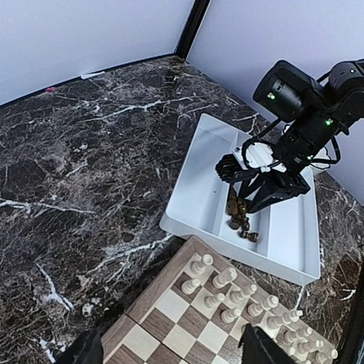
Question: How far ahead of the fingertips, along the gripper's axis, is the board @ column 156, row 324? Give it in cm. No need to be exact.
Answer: 14 cm

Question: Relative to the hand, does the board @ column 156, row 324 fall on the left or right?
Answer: Left

